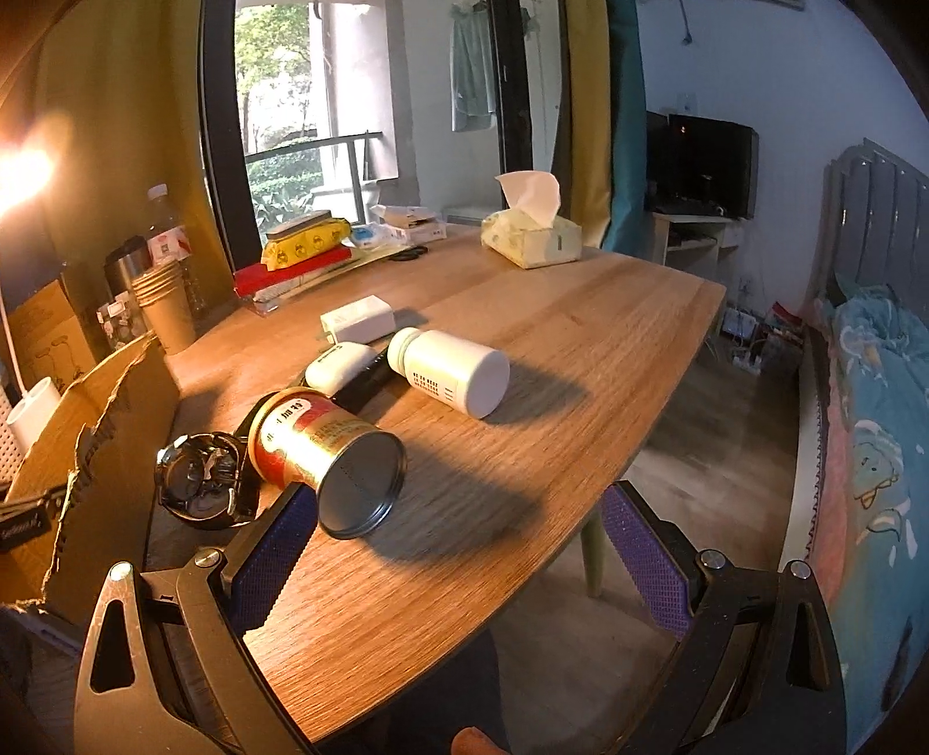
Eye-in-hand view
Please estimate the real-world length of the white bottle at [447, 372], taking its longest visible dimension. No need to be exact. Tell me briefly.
I'd guess 83 mm.
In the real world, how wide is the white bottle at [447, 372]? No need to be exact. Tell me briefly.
Around 40 mm, I'd say.
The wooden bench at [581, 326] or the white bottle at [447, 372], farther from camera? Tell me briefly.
The wooden bench, by depth.
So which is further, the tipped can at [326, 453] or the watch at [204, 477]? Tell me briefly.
It's the watch.
